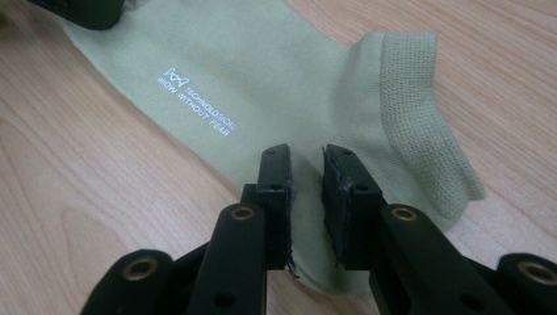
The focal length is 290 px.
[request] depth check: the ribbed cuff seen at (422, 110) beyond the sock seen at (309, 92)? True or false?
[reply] False.
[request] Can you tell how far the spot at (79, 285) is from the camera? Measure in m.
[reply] 0.109 m.
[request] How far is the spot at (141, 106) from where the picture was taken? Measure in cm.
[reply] 12.5 cm.
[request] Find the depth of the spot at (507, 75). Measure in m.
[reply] 0.125 m.
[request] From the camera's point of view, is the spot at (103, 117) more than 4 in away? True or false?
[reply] True.
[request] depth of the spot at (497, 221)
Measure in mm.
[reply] 108 mm.
